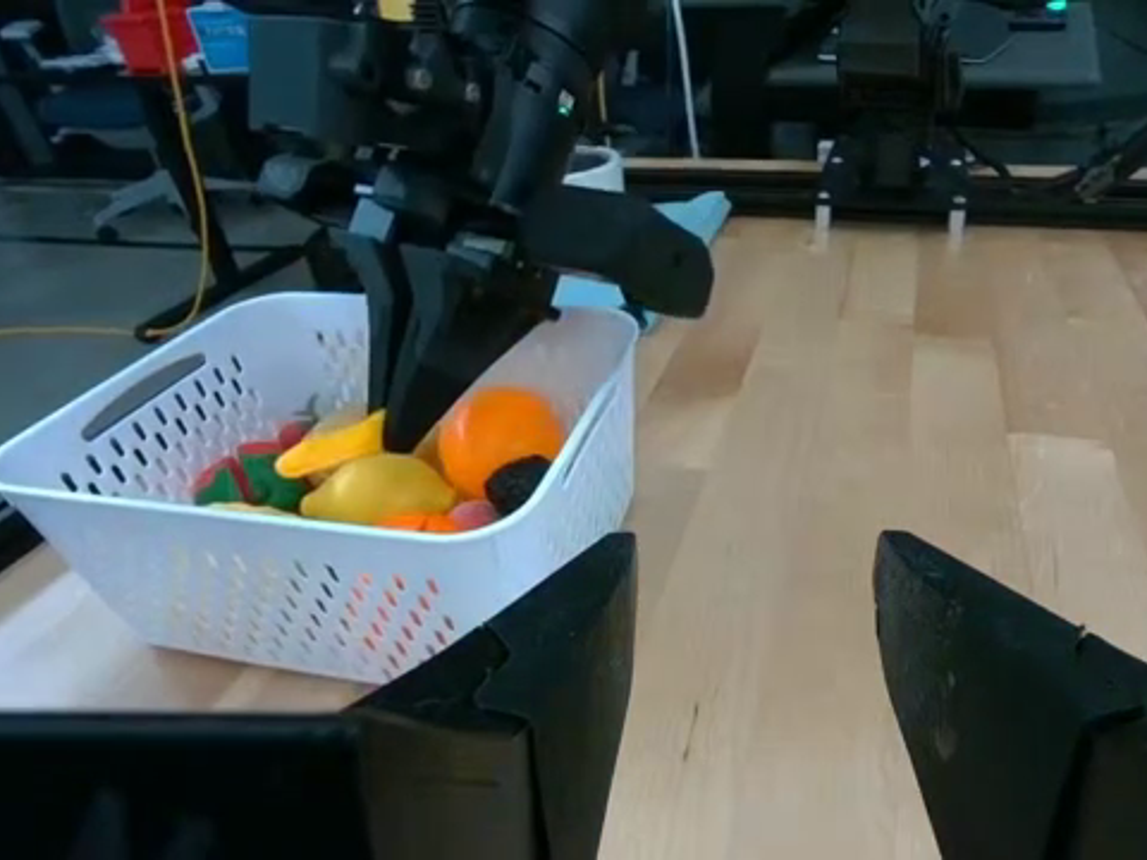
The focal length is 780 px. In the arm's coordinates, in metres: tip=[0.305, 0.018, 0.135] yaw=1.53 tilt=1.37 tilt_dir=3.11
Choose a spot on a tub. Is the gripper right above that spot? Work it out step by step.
Tub: at (204, 562)
Going straight down, the gripper lands: below the picture
Gap right in the picture ~ -0.164 m
Gap up in the picture ~ 0.097 m
Picture right, in the arm's axes = (cos(yaw), sin(yaw)) = (cos(1.53), sin(1.53)) = (0.041, 0.999)
Picture up, in the arm's axes = (-sin(yaw), cos(yaw)) = (-0.999, 0.041)
Move = gap right * picture right + gap up * picture up = -0.164 * (0.041, 0.999) + 0.097 * (-0.999, 0.041) = (-0.104, -0.160) m
Goal = tip + move = (0.305, 0.018) + (-0.104, -0.160) = (0.201, -0.142) m
Length of the move = sqrt((-0.104)**2 + (-0.160)**2) = 0.191 m
Lined up (within 0.02 m)? 0.191 >= 0.02, so no
